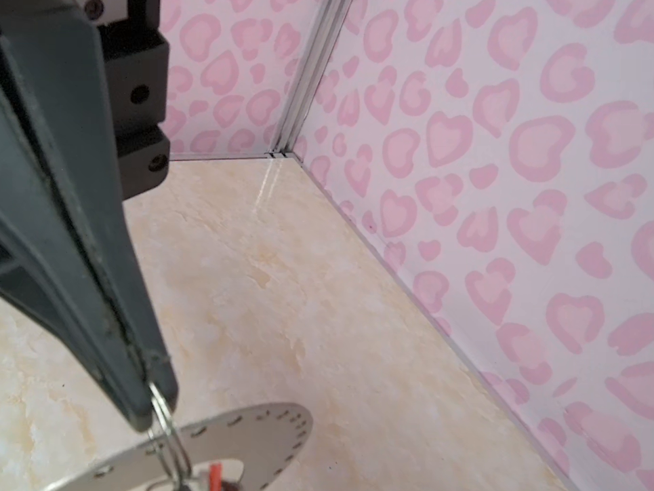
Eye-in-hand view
For this image, determine the depth of the surface at (x=71, y=202). (Unit: centimeters) Digits only.
8
Range to the surface at (x=255, y=156)? (Unit: centimeters) Digits only.
89
How far away from the viewer does the surface at (x=276, y=383) sit? (Unit: centimeters) Digits only.
52
